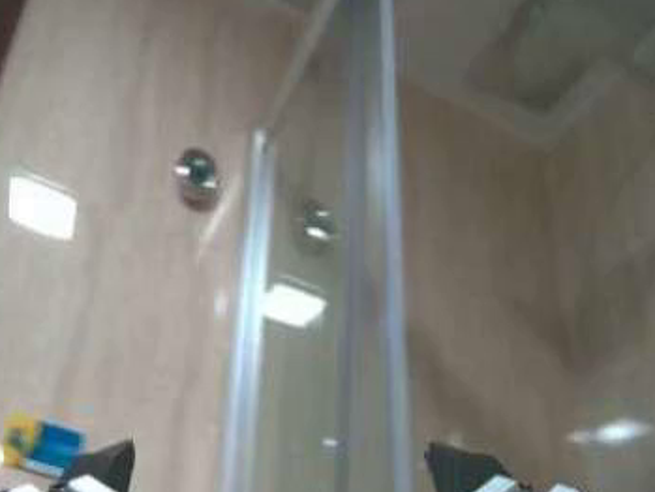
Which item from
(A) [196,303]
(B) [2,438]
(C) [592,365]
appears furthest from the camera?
(C) [592,365]

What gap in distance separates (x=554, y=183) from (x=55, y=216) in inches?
46.82

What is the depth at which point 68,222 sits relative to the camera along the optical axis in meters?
1.065

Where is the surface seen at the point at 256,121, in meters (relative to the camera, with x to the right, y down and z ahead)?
(-0.162, -0.212, 1.368)

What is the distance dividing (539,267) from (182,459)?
3.034 ft

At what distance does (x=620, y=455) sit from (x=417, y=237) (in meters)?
0.515

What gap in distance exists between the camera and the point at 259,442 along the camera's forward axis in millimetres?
1004

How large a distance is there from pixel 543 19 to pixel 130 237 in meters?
0.925

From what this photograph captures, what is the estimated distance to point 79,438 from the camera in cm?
93.8

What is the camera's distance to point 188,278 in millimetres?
1139

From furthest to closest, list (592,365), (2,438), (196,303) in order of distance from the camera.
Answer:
1. (592,365)
2. (196,303)
3. (2,438)

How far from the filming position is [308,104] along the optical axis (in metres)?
1.154

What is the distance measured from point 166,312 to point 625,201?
3.277 ft

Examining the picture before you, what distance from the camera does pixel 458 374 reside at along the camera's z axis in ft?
4.258

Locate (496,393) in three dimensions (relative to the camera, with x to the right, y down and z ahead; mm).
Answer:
(349, 231, 1321)

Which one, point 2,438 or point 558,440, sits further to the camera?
point 558,440

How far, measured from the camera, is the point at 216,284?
1.163 m

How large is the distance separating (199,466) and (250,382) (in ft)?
0.458

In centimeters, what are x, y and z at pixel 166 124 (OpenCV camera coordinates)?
(-33.7, -19.1, 124.4)

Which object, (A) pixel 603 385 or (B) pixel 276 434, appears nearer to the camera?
(B) pixel 276 434

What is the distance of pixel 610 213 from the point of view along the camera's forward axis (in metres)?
1.430

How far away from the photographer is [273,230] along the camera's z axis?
118.4cm

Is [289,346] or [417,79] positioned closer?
[289,346]
